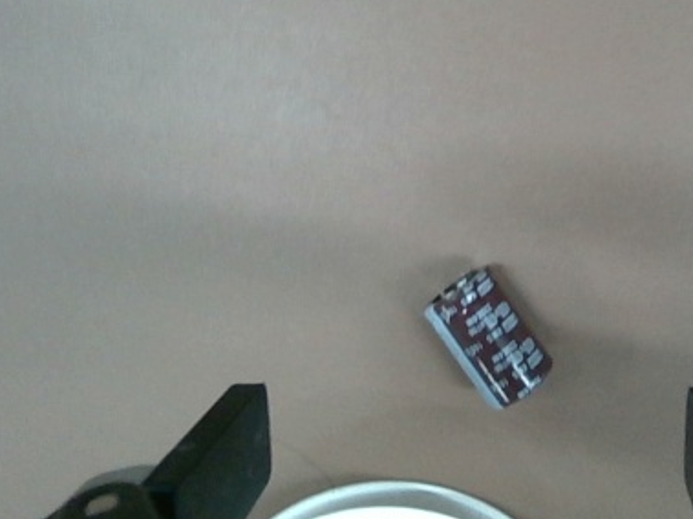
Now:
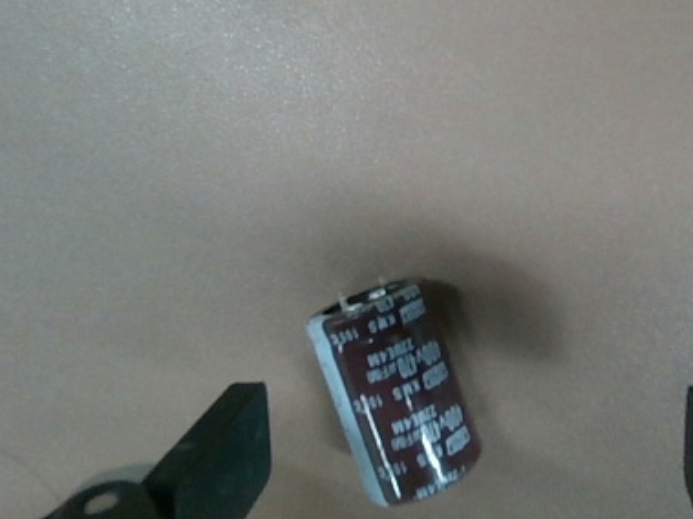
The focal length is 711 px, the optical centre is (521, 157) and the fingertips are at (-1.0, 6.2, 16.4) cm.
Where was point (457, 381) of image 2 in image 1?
[525, 321]
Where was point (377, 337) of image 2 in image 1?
[468, 308]
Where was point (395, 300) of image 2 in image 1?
[473, 283]
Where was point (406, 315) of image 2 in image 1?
[482, 290]
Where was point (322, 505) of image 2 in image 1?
[457, 416]
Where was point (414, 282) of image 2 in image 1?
[482, 269]
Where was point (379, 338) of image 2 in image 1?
[469, 308]
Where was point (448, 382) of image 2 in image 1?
[520, 324]
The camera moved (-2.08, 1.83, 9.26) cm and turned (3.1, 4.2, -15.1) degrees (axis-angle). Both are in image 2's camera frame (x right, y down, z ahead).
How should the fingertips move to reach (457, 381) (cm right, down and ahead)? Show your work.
Match in image 1: (525, 321)
Lens distortion: small
With the camera's turn undone = (525, 321) rotated by (-3.1, -4.2, 15.1) degrees = (424, 351)
Shift in x = 424 − 457 = -33 px
Pixels from centre = 424 − 521 = -97 px
Depth = (focal length × move right − pixels from centre × move ahead) ÷ shift = (711 × (-2.08) − (-97) × 9.26) ÷ (-33) = (-1478.88 − (-898.22)) ÷ (-33) = -580.66 ÷ (-33) = 17.6 cm
Right of the camera = (x − centre x) × depth ÷ focal length = (457 − 521) × 17.6 ÷ 711 = -1.6 cm
Down from the camera = (y − centre y) × depth ÷ focal length = (381 − 157) × 17.6 ÷ 711 = 5.5 cm
From the fingertips = (right, down, depth) − fingertips = (-1.6, 5.5, 17.6) − (-1.0, 6.2, 16.4) = (-0.6, -0.7, 1.2) cm
Between the fingers? maybe
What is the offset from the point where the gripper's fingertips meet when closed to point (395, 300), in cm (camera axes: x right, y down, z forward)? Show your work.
Match in image 1: (473, 283)
Lens distortion: small
With the camera's turn undone = (473, 283) rotated by (-3.1, -4.2, 15.1) degrees = (383, 300)
Shift in x = 383 − 395 = -12 px
Pixels from centre = 383 − 521 = -138 px
Depth = (focal length × move right − pixels from centre × move ahead) ÷ shift = (711 × (-2.08) − (-138) × 9.26) ÷ (-12) = (-1478.88 − (-1277.88)) ÷ (-12) = -201 ÷ (-12) = 16.8 cm
Right of the camera = (x − centre x) × depth ÷ focal length = (395 − 521) × 16.8 ÷ 711 = -3.0 cm
Down from the camera = (y − centre y) × depth ÷ focal length = (300 − 157) × 16.8 ÷ 711 = 3.4 cm
From the fingertips = (right, down, depth) − fingertips = (-3.0, 3.4, 16.8) − (-1.0, 6.2, 16.4) = (-2.0, -2.8, 0.4) cm
Between the fingers? no
